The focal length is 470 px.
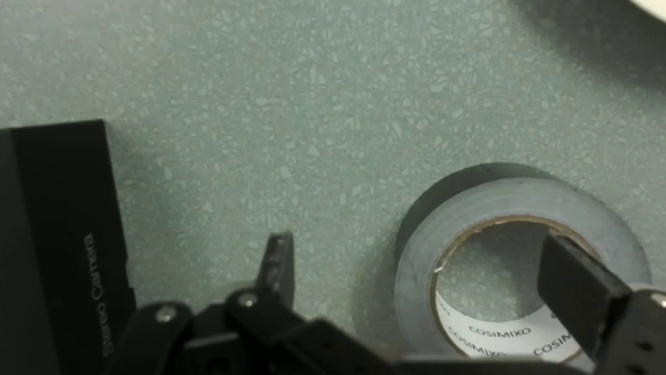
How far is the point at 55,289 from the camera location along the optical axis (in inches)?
9.49

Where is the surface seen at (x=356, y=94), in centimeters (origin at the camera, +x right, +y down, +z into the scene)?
(1.4, -5.4, 27.2)

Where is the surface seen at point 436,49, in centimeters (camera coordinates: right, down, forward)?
(5.7, -7.7, 26.3)

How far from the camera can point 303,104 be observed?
0.28 m

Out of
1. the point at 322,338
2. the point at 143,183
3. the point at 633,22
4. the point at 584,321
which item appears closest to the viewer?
the point at 322,338

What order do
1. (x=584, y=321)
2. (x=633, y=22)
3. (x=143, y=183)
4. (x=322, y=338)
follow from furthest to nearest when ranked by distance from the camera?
(x=143, y=183), (x=633, y=22), (x=584, y=321), (x=322, y=338)

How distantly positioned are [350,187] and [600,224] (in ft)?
0.43

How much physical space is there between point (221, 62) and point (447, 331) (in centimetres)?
20.1

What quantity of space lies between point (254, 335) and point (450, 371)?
1.63 inches

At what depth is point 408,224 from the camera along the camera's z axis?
25.9cm

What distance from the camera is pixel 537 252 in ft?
0.91

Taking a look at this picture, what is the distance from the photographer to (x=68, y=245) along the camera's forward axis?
0.25 metres

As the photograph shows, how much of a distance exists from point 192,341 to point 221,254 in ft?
0.65

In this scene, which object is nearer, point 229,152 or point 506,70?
point 506,70

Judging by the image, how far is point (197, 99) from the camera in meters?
0.28

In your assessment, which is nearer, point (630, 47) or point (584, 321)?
point (584, 321)

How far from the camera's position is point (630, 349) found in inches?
3.55

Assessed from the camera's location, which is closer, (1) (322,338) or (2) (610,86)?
(1) (322,338)

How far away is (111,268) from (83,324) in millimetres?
40

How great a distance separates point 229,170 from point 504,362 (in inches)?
8.78

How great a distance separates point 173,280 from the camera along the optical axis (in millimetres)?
309

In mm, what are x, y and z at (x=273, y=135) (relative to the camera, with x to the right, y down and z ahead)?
(-36, -31, 283)

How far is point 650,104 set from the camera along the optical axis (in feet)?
0.83
